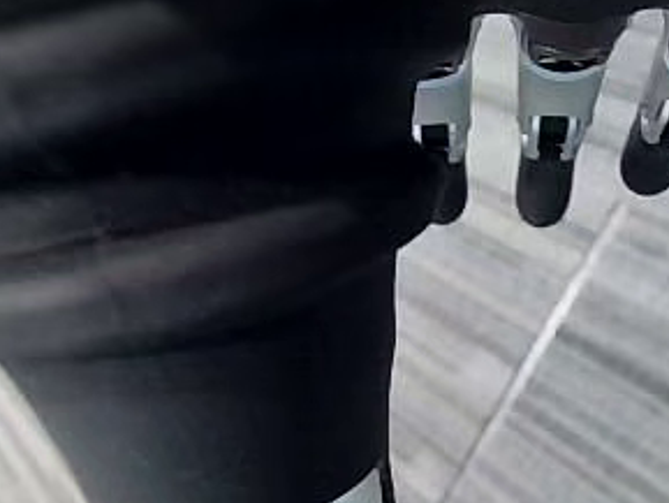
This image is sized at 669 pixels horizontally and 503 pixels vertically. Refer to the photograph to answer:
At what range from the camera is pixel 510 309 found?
619 mm

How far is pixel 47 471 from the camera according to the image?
1092 mm

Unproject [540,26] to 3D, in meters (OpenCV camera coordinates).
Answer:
(0.038, -0.040, 0.134)

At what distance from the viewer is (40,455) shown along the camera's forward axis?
112.2cm

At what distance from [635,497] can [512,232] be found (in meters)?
0.260

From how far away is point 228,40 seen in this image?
0.051 m

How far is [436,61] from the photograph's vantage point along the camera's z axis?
2.59 inches

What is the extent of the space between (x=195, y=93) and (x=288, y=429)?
2.7cm

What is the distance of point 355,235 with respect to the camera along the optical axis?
5.8cm

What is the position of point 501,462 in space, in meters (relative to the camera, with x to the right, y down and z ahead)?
(0.143, 0.180, 0.577)

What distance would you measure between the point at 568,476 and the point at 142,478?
538 millimetres

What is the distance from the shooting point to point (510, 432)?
0.581 m

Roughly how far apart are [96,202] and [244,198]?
1.0 centimetres

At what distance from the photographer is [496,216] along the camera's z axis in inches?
25.99

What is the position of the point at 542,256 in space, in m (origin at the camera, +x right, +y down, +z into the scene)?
(0.183, 0.003, 0.612)

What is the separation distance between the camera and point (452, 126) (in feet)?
0.492

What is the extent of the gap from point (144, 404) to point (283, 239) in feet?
0.057
